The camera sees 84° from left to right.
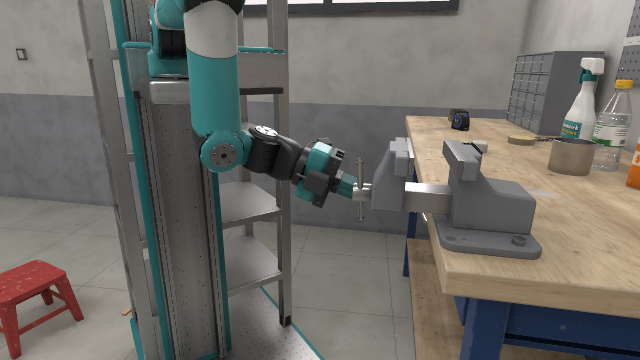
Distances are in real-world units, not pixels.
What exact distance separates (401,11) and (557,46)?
2.790 feet

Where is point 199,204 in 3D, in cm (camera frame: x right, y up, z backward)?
(-36.8, -7.5, -107.9)

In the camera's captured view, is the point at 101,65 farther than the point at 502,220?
Yes

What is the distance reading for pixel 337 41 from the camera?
222.2cm

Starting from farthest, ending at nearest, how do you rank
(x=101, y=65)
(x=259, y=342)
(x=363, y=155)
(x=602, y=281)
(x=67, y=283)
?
(x=363, y=155)
(x=67, y=283)
(x=259, y=342)
(x=101, y=65)
(x=602, y=281)

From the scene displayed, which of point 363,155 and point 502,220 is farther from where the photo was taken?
point 363,155

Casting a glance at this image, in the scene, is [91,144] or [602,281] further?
[91,144]

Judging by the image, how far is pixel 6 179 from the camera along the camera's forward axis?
121.43 inches

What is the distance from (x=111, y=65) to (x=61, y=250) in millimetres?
1935

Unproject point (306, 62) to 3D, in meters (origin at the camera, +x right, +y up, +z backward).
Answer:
(-0.088, 0.763, -2.297)

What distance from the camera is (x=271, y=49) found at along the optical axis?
1010 millimetres

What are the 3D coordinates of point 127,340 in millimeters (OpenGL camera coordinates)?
(-831, -693, -1527)

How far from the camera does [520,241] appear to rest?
46.6 cm

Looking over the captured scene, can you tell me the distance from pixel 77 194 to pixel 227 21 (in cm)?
316.9

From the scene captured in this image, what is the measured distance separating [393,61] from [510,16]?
67.9 cm

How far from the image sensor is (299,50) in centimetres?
228.3

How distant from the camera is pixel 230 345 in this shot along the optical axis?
1280 millimetres

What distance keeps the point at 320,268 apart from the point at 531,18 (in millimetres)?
1845

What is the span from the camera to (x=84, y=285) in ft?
6.23

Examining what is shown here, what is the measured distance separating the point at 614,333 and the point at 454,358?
29.74 inches

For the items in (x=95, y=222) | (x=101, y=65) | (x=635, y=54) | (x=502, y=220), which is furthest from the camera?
(x=95, y=222)

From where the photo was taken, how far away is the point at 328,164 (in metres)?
0.58

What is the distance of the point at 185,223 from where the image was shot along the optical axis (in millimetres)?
1070
